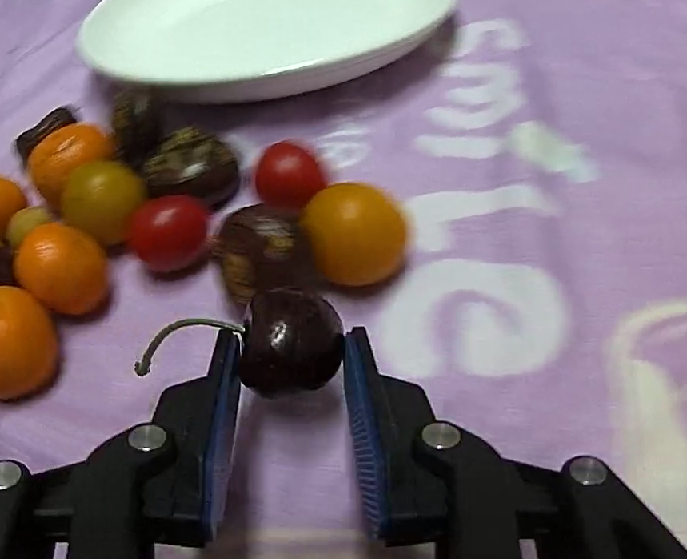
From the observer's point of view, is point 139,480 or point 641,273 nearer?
point 139,480

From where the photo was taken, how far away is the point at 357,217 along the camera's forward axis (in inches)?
6.23

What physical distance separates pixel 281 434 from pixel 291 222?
0.221ft

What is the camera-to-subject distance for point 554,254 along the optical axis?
0.575 feet

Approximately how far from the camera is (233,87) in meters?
0.213

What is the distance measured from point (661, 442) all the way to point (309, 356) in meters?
0.114

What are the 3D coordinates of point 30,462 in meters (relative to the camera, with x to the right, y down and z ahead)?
(-0.102, 0.065, 0.133)

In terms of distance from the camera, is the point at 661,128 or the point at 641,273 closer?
the point at 641,273

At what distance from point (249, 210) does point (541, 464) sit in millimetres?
122

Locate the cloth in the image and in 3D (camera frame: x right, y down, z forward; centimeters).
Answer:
[663,144], at (16.5, -6.2, 20.5)

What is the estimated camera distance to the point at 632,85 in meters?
0.235

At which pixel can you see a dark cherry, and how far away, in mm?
(292,351), 109 mm

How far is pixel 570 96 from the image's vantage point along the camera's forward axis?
0.232 m

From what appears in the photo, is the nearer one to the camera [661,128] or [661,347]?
[661,347]

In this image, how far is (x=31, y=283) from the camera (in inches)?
6.03

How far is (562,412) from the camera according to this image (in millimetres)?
138

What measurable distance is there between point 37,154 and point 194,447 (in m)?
0.188

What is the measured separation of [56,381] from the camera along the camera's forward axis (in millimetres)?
155

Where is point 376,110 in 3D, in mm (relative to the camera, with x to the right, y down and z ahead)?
(18, -85, 239)
